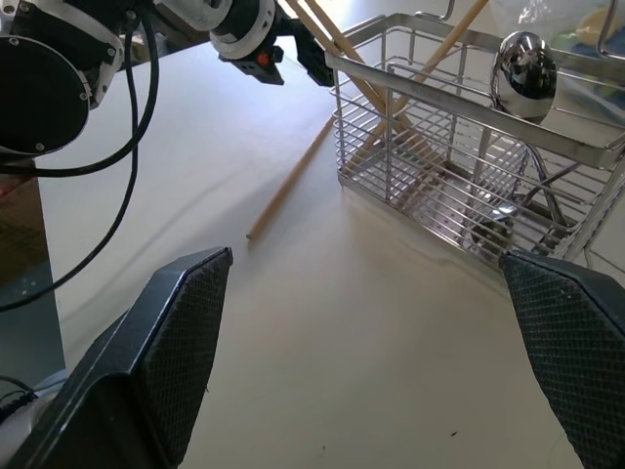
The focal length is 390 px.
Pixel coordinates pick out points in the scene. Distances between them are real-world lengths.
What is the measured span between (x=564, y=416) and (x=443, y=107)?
192mm

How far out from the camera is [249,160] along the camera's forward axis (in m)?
0.438

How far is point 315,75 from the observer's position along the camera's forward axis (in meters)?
0.377

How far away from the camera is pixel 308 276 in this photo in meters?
0.318

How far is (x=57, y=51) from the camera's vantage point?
9.09 inches

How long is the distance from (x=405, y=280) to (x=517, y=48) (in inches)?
6.73

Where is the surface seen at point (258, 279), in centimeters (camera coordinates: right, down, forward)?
(-4.2, 3.8, 32.3)

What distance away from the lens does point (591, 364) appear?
0.067 metres

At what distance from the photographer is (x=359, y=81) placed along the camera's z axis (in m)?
0.291

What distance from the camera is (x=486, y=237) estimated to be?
0.975 feet

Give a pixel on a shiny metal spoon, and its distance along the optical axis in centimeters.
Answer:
(524, 73), 20.3 centimeters

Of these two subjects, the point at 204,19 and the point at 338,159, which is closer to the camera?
the point at 204,19

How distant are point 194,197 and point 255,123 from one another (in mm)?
141

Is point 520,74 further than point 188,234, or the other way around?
point 188,234

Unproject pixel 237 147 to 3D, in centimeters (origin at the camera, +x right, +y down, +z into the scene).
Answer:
(-8.4, -10.4, 45.9)

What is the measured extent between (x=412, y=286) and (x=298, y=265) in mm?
95

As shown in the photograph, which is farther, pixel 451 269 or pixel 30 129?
pixel 451 269

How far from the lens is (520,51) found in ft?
0.663
